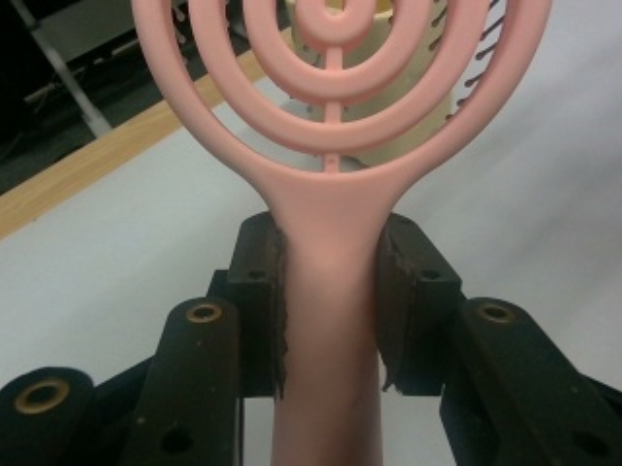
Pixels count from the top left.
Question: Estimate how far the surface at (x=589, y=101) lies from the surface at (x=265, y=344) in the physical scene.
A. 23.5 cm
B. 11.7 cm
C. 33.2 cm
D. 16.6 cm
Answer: C.

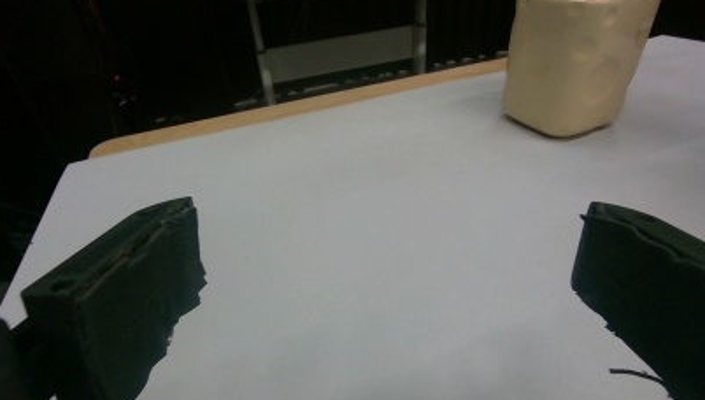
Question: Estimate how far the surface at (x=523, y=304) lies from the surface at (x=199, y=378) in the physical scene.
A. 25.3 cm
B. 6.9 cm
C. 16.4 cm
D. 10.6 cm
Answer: C.

